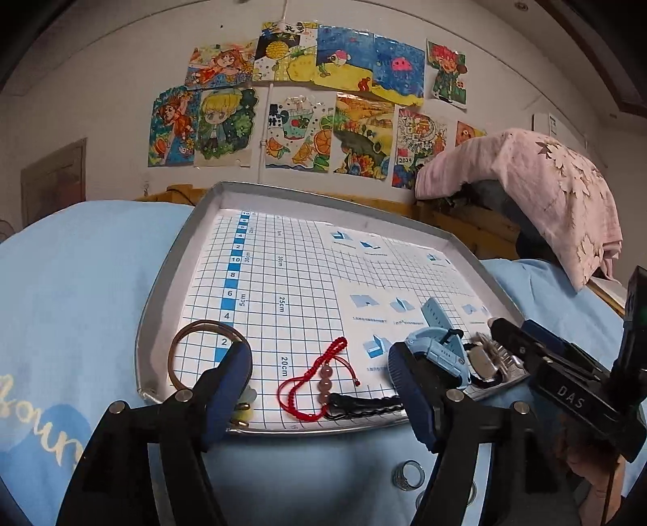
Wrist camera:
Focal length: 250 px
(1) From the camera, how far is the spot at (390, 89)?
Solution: 31.3 in, roughly.
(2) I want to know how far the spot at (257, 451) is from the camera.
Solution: That's 3.9 in.
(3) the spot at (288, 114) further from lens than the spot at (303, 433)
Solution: yes
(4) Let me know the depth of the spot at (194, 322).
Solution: Approximately 5.6 in.
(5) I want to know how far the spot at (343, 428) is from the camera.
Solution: The spot at (343, 428) sits about 4.2 in away.
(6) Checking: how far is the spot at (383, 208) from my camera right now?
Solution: I'd say 39.7 in.
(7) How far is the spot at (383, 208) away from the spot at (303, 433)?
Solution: That's roughly 40.4 in.
